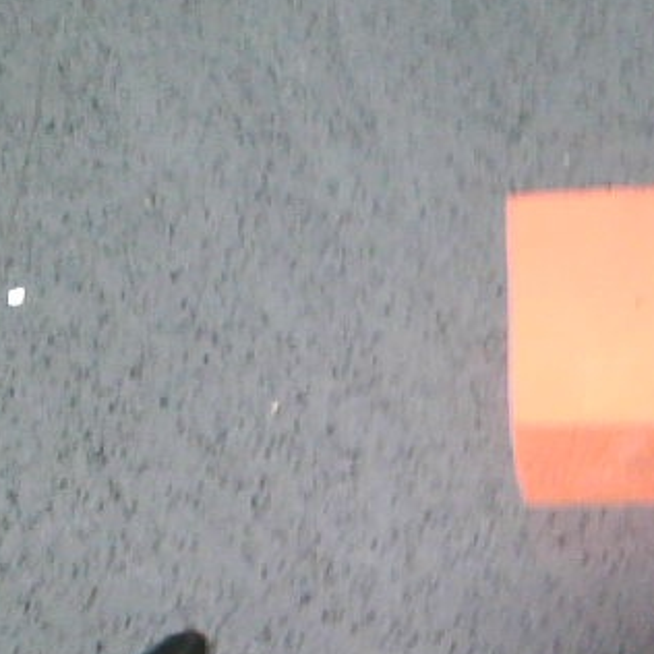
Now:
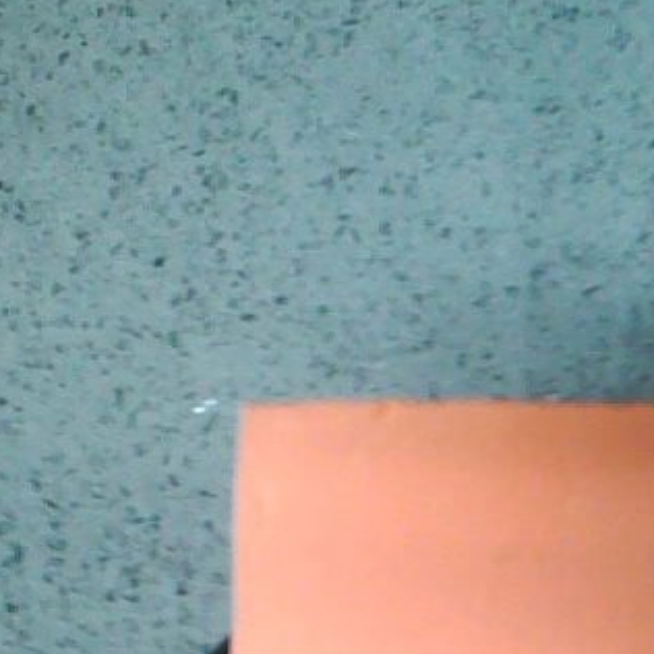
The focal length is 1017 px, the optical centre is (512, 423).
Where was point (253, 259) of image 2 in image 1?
out of view
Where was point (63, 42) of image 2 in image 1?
out of view
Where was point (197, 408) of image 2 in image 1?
out of view
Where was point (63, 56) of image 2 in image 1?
out of view
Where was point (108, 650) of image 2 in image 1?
out of view
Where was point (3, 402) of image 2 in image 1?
out of view
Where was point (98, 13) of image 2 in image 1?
out of view
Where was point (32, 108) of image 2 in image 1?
out of view
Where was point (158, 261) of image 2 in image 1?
out of view
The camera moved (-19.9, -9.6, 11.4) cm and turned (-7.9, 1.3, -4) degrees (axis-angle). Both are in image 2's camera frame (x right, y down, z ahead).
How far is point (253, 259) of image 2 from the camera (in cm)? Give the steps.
In image 1: out of view, so can't triangulate
Depth by eye ≈ 20.9 cm
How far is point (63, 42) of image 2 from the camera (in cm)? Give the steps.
In image 1: out of view, so can't triangulate
Depth by eye ≈ 22.3 cm
